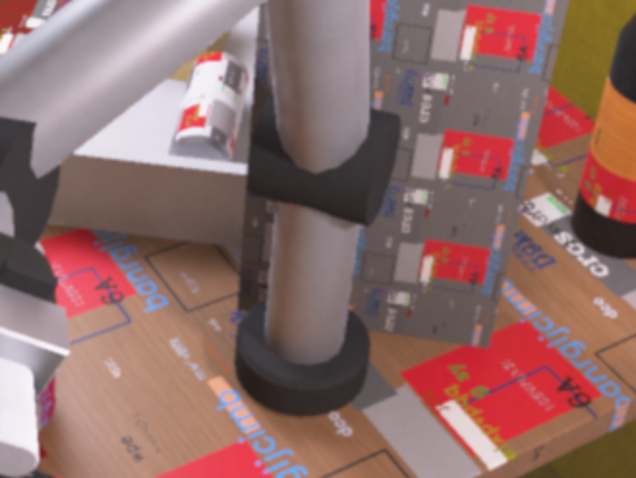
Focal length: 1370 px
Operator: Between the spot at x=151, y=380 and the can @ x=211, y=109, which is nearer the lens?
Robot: the spot at x=151, y=380
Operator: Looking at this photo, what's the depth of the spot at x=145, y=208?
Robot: 1.083 metres
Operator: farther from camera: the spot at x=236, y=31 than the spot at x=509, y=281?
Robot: yes
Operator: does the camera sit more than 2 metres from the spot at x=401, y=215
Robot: no
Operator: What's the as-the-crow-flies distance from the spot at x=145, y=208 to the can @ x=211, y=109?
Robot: 0.115 metres
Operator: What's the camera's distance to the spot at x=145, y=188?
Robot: 1.070 metres
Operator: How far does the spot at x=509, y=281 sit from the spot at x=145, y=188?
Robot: 0.299 metres
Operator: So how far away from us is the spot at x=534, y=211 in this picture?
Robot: 1.169 metres
